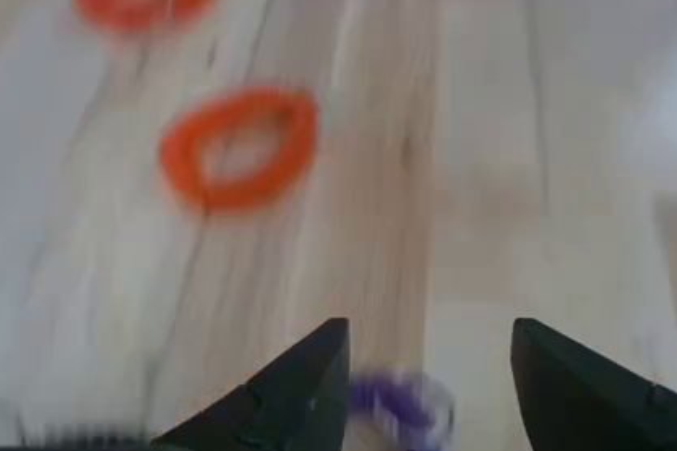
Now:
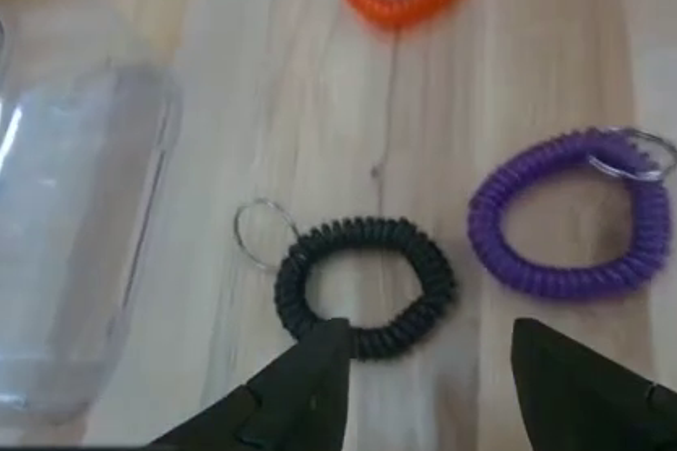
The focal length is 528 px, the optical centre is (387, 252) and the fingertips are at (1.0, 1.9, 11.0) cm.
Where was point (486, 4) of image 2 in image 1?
[304, 208]
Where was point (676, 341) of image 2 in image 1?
out of view
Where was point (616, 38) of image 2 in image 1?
[416, 276]
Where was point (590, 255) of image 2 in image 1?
out of view
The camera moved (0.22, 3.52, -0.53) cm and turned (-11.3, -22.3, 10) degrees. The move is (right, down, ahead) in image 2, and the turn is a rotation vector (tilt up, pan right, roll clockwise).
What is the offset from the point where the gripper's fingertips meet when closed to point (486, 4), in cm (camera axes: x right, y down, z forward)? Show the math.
Same point in image 1: (304, 208)
Lens distortion: small
With the camera's turn undone = (304, 208) rotated by (11.3, 22.3, -10) degrees = (496, 95)
Disparity in y = 95 - 4 = 91 px
Pixels from centre = 95 - 252 = -157 px
Depth = (focal length · move down - pixels from centre · move ahead) / disparity = (528 · 3.52 - (-157) · (-0.53)) / 91 = (1858.56 - 83.21) / 91 = 1775.35 / 91 = 19.5 cm
Right of the camera = (x - centre x) · depth / focal length = (486 - 387) · 19.5 / 528 = 3.7 cm
Down from the camera = (y - centre y) · depth / focal length = (4 - 252) · 19.5 / 528 = -9.2 cm
Offset = (right, down, depth) - fingertips = (3.7, -9.2, 19.5) - (1.0, 1.9, 11.0) = (2.7, -11.1, 8.5) cm
Between the fingers? no
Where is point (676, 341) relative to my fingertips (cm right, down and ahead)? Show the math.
Same point in image 1: out of view, so can't triangulate
Depth ≈ 13.6 cm
Right of the camera = (x - centre x) · depth / focal length = (676 - 387) · 13.6 / 528 = 7.4 cm
Down from the camera = (y - centre y) · depth / focal length = (341 - 252) · 13.6 / 528 = 2.3 cm
Offset = (right, down, depth) - fingertips = (7.4, 2.3, 13.6) - (1.0, 1.9, 11.0) = (6.4, 0.4, 2.6) cm
Between the fingers? no
